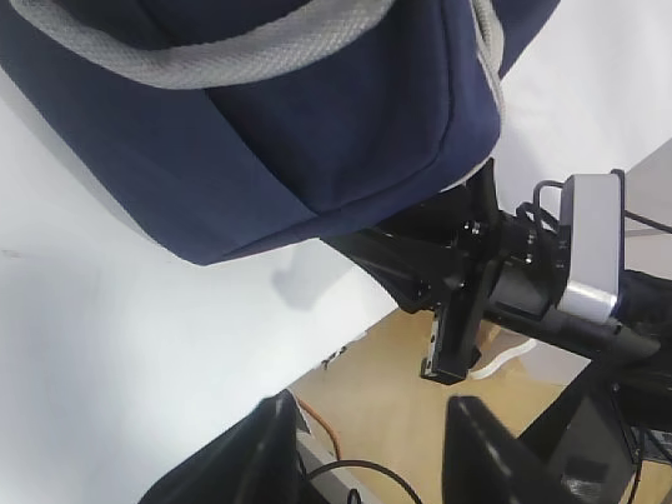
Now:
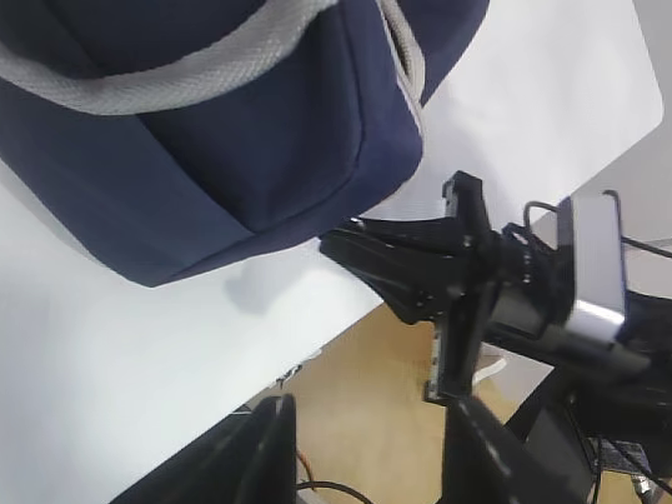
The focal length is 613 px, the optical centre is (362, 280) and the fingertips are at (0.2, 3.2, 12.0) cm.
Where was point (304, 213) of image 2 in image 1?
[375, 195]
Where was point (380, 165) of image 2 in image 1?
[461, 146]
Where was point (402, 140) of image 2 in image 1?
[484, 119]
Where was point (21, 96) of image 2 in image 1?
[83, 67]
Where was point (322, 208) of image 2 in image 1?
[397, 190]
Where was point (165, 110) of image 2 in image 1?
[236, 85]
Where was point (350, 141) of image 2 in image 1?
[436, 121]
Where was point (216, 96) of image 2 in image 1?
[291, 71]
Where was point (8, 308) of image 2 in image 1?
[58, 283]
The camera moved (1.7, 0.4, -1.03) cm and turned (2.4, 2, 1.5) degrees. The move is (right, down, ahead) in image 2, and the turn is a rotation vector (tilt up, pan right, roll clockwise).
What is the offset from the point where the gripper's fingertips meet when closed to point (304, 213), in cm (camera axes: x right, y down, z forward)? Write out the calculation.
In image 1: (375, 195)
Lens distortion: small
Corrected for the turn = (375, 195) rotated by (-2.4, -2, -1.5) degrees = (352, 221)
Shift in x = 352 - 304 = 48 px
Pixels from centre = 352 - 362 = -10 px
Depth = (focal length * move right - pixels from centre * move ahead) / shift = (613 * 1.7 - (-10) * (-1.03)) / 48 = (1042.1 - 10.3) / 48 = 1031.8 / 48 = 21.5 cm
Right of the camera = (x - centre x) * depth / focal length = (304 - 362) * 21.5 / 613 = -2.0 cm
Down from the camera = (y - centre y) * depth / focal length = (213 - 280) * 21.5 / 613 = -2.3 cm
From the fingertips = (right, down, depth) - fingertips = (-2.0, -2.3, 21.5) - (0.2, 3.2, 12.0) = (-2.2, -5.5, 9.5) cm
Would closing now pinch that exact spot? no
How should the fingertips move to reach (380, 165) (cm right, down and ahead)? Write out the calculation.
In image 1: (461, 146)
Lens distortion: small
Corrected for the turn = (461, 146) rotated by (-2.4, -2, -1.5) degrees = (435, 171)
Shift in x = 435 - 380 = 55 px
Pixels from centre = 435 - 362 = 73 px
Depth = (focal length * move right - pixels from centre * move ahead) / shift = (613 * 1.7 - 73 * (-1.03)) / 55 = (1042.1 - (-75.19)) / 55 = 1117.29 / 55 = 20.3 cm
Right of the camera = (x - centre x) * depth / focal length = (380 - 362) * 20.3 / 613 = 0.6 cm
Down from the camera = (y - centre y) * depth / focal length = (165 - 280) * 20.3 / 613 = -3.8 cm
From the fingertips = (right, down, depth) - fingertips = (0.6, -3.8, 20.3) - (0.2, 3.2, 12.0) = (0.4, -7.0, 8.3) cm
Would closing now pinch that exact spot? no
